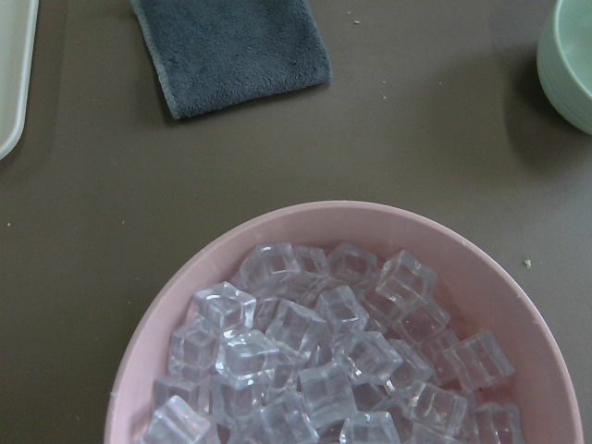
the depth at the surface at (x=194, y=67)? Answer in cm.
31.1cm
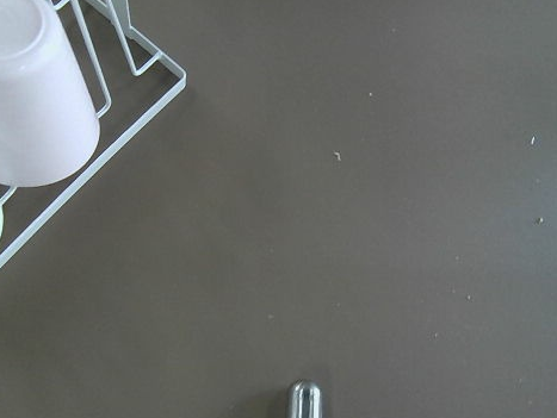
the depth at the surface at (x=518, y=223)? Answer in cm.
45.6cm
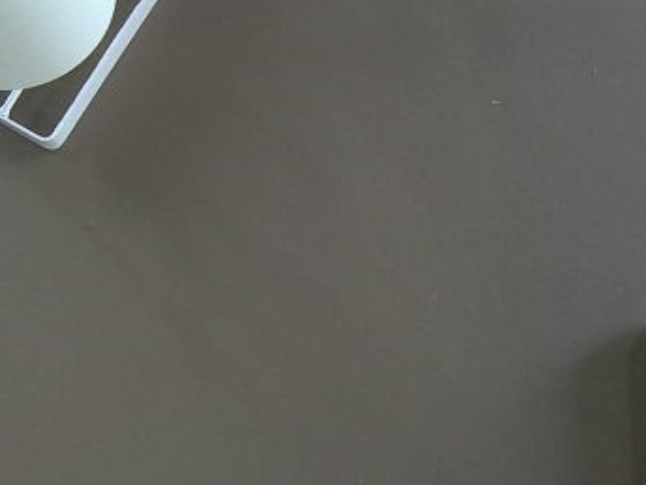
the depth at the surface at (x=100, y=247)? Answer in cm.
39.0cm
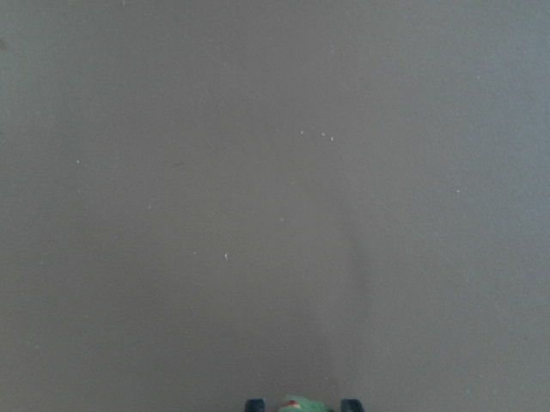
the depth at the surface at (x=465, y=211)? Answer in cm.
17.2cm
